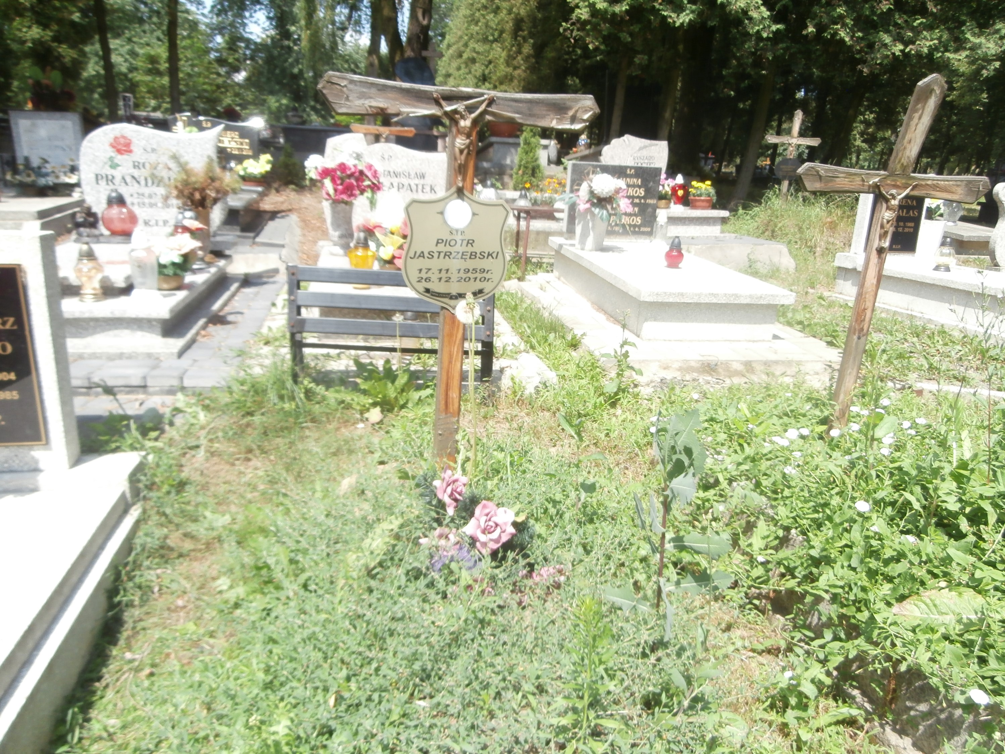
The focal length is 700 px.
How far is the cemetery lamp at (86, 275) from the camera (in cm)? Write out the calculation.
Opposite edges: (88, 242), (89, 301)
Actual size ≈ 25.3 cm
Apparent size = √((89 − 88)² + (301 − 242)²) = 59 px
Distance = focal length × actual size / apparent size = 700 × 25.3 / 59 = 300.2 cm
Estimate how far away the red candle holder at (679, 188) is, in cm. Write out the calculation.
Opposite edges: (677, 174), (681, 207)
Actual size ≈ 30.5 cm
Apparent size = √((681 − 677)² + (207 − 174)²) = 33 px
Distance = focal length × actual size / apparent size = 700 × 30.5 / 33 = 647.0 cm
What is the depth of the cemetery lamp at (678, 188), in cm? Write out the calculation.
Opposite edges: (677, 174), (681, 207)
Actual size ≈ 30.5 cm
Apparent size = √((681 − 677)² + (207 − 174)²) = 33 px
Distance = focal length × actual size / apparent size = 700 × 30.5 / 33 = 647.0 cm
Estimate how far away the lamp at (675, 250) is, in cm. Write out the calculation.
Opposite edges: (680, 238), (666, 266)
Actual size ≈ 19.9 cm
Apparent size = √((680 − 666)² + (266 − 238)²) = 31 px
Distance = focal length × actual size / apparent size = 700 × 19.9 / 31 = 449.4 cm
